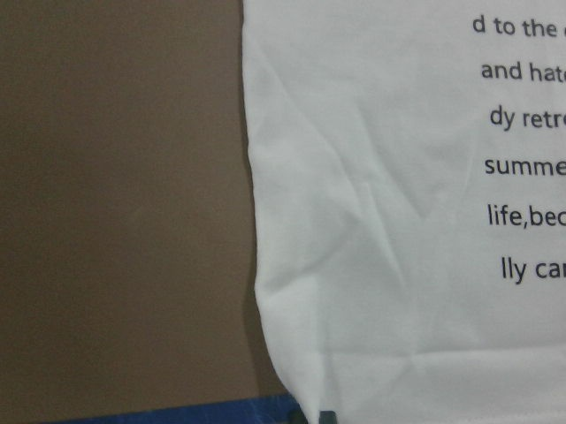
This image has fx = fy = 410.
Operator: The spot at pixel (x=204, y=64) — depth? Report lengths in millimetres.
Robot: In this image, the depth of the spot at pixel (x=204, y=64) is roughly 169mm.
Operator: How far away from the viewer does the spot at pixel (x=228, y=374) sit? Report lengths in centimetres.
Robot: The spot at pixel (x=228, y=374) is at a depth of 15.3cm.
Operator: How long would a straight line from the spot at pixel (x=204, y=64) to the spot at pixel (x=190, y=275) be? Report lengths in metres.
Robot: The actual distance between the spot at pixel (x=204, y=64) and the spot at pixel (x=190, y=275) is close to 0.086m.
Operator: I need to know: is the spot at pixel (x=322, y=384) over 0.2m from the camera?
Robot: No
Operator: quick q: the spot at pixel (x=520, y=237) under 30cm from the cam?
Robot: Yes
